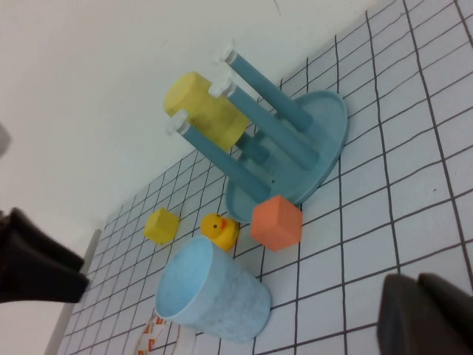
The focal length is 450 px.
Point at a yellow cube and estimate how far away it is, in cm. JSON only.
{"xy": [161, 225], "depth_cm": 57.8}
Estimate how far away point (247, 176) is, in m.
0.452
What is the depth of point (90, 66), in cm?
61.3
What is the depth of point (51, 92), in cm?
65.4
